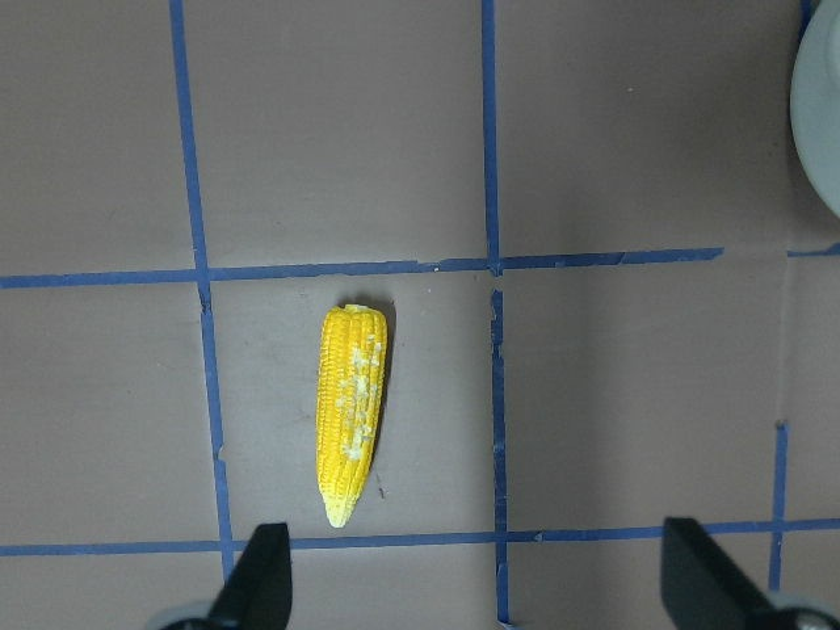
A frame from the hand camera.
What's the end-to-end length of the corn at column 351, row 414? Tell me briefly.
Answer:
I'd guess 18.6 centimetres.
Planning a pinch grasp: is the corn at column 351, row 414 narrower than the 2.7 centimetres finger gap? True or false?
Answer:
False
